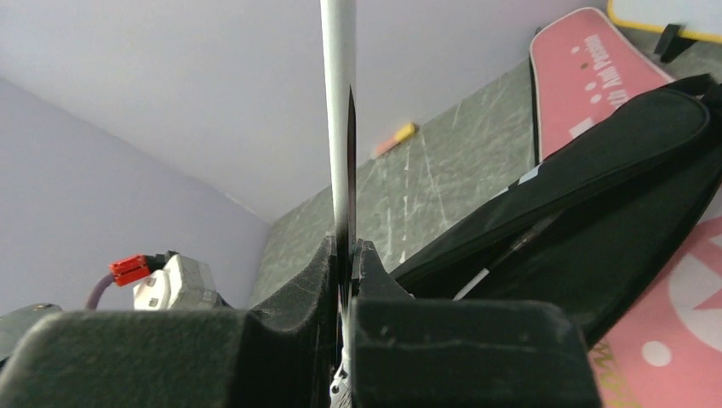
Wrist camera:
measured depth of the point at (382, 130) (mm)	757
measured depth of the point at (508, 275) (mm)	337
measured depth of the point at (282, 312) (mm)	75
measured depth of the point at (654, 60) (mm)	423
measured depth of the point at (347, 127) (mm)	93
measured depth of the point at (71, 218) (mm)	728
